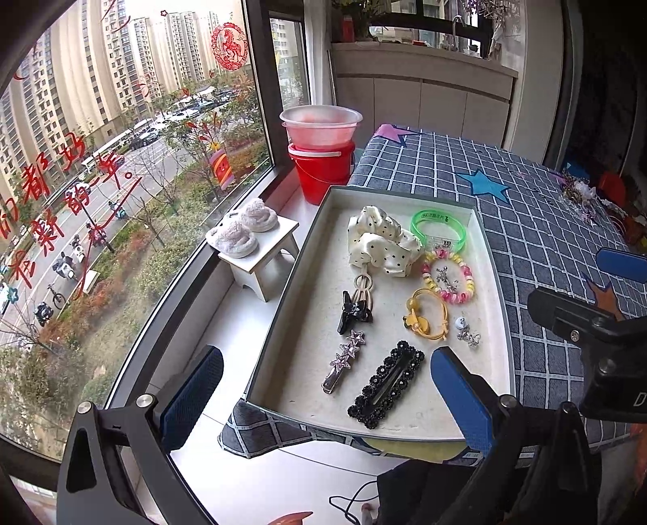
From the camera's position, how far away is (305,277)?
263 millimetres

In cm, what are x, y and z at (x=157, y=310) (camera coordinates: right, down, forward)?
(-59.2, 11.9, 72.2)

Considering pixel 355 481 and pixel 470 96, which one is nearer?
pixel 355 481

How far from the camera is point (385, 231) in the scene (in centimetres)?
26.0

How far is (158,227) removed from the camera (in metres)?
0.69

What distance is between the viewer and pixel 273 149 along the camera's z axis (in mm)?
1232

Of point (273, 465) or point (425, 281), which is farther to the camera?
point (273, 465)

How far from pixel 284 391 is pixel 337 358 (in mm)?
55

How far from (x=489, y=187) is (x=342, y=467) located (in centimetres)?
79.1

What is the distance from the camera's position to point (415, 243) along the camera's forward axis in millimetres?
268

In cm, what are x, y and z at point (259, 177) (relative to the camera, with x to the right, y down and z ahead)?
(-35.5, -51.9, 120.7)

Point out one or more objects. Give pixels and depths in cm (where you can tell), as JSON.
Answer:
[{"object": "green bangle", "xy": [441, 230]}, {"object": "large window", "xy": [121, 162]}, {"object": "shallow white tray", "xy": [491, 283], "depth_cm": 22.8}, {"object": "polka-dot scrunchie", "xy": [382, 240], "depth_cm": 22.9}, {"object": "pink bowl", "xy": [321, 135], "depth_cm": 100.2}, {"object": "yellow hair tie", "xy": [427, 319]}]

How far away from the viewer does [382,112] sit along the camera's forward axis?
133.4 cm

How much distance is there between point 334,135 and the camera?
1012mm

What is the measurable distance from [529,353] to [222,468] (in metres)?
0.82

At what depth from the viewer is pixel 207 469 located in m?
0.54

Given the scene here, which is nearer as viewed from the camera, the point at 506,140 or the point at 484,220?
the point at 484,220

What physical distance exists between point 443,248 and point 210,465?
2.787ft
